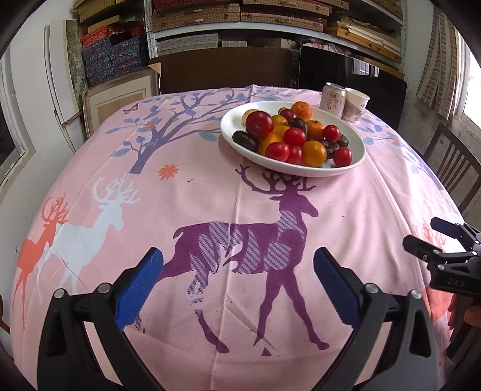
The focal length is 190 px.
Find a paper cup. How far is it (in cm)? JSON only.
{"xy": [356, 101], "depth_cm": 34.3}
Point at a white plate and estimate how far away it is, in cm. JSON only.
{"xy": [231, 122], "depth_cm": 31.6}
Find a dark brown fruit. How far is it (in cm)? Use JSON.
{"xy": [241, 137], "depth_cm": 24.0}
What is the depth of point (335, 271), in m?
0.080
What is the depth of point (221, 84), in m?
0.983
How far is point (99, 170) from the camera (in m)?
0.261
